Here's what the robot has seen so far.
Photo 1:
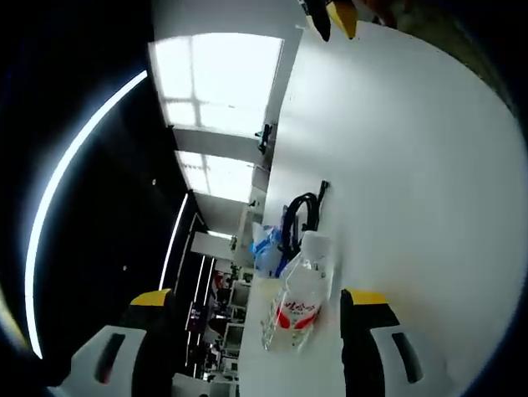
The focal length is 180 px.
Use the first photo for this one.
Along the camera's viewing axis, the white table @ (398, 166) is 114 mm out.
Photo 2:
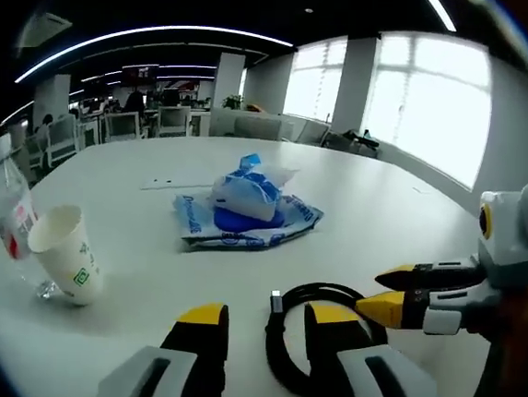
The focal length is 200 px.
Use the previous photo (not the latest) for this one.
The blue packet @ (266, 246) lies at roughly 390 mm from the camera.
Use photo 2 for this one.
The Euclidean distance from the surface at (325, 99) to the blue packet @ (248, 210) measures 3190 mm.
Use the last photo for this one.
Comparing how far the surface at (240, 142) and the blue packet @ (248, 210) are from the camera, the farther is the surface at (240, 142).
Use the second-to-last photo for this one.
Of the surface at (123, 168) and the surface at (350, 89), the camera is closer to the surface at (350, 89).
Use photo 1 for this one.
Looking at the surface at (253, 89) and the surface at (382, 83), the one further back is the surface at (253, 89).
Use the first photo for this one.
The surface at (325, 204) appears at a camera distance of 259 mm.
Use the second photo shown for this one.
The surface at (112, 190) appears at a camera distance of 324 mm.
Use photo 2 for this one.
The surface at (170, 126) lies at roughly 2116 mm from the camera.
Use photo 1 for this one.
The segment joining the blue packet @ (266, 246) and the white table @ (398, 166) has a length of 325 mm.
